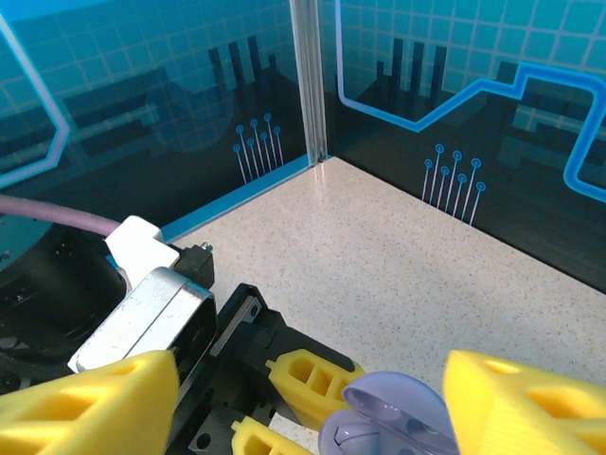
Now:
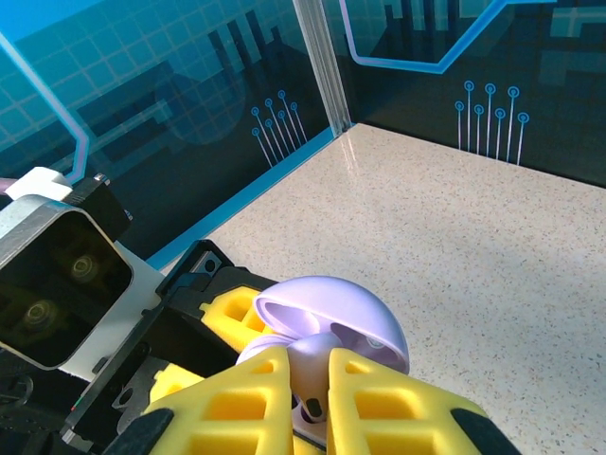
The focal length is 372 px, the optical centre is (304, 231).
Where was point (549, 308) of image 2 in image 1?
hidden
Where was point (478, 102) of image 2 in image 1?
[445, 164]
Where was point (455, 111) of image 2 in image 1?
[424, 167]
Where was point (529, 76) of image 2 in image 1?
[491, 153]
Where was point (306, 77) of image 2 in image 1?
[293, 105]
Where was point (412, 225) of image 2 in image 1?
[372, 265]
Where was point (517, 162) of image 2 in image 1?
[470, 223]
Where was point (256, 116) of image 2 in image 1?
[239, 133]
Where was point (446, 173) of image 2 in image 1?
[408, 221]
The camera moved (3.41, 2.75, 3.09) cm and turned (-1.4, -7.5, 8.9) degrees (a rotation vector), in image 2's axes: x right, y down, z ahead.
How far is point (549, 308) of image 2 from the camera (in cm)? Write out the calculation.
Same point in image 1: hidden, so can't triangulate
Depth: about 43.4 cm
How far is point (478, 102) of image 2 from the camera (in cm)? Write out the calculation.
Same point in image 1: (445, 164)
Lens distortion: small
Corrected for the turn = (445, 164) rotated by (1.4, 7.5, -8.9) degrees = (491, 124)
Shift in y = 124 - 102 = 22 px
Pixels from centre = 124 - 231 = -107 px
Depth = (focal length * move down - pixels from centre * move ahead) / shift = (372 * 2.75 - (-107) * 3.09) / 22 = (1023 - (-330.63)) / 22 = 1353.63 / 22 = 61.5 cm
